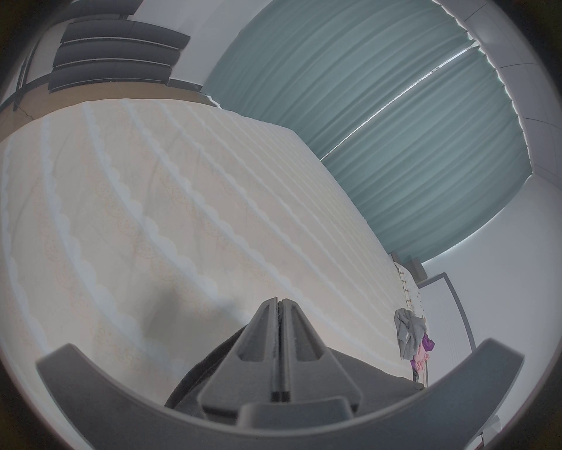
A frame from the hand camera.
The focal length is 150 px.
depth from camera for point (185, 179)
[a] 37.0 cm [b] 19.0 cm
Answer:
b
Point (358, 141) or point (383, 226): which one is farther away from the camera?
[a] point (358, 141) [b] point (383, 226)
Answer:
b
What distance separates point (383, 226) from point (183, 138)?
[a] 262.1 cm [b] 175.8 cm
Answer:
b
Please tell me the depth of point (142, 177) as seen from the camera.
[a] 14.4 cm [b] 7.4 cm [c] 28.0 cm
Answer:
a
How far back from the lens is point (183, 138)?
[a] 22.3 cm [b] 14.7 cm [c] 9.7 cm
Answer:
a
